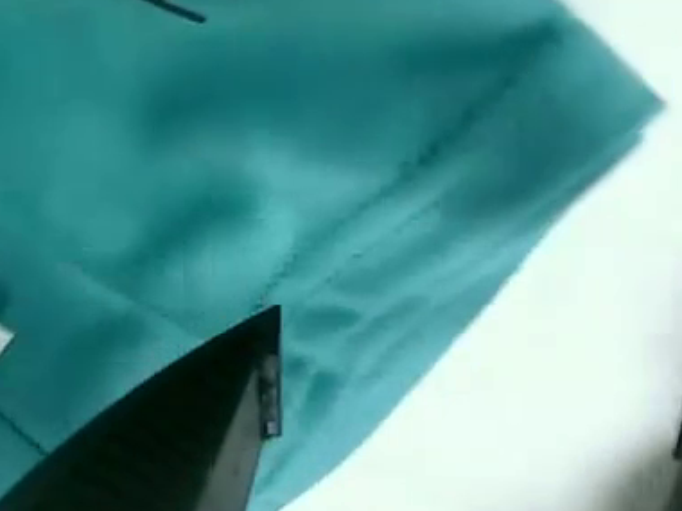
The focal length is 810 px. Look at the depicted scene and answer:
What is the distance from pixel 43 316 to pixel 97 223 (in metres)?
0.02

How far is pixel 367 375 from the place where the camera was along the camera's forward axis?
0.17 meters

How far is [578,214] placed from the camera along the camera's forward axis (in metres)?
0.16

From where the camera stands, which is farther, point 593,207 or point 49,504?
point 593,207

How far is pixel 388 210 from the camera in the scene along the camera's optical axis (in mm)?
156

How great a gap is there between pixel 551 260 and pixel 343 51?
59 millimetres

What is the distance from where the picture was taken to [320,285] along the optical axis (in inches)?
6.29

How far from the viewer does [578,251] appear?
16.2cm

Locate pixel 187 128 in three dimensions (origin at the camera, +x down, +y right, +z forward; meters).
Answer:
(-0.024, -0.029, 0.151)

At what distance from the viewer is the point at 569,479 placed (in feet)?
0.59

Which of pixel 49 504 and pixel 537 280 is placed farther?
pixel 537 280

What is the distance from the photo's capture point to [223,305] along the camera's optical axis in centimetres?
16.2

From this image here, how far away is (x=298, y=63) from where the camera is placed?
147 millimetres

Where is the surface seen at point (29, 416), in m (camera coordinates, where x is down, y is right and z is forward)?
(0.033, -0.064, 0.170)

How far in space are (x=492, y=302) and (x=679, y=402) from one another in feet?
0.15

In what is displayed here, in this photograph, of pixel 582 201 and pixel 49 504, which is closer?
pixel 49 504

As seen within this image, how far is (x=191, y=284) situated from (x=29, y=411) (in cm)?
4.5

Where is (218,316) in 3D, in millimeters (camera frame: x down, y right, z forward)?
(12, -25, 163)

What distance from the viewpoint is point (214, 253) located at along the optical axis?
0.519 ft

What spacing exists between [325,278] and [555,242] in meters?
0.05

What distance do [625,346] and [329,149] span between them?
0.245 feet
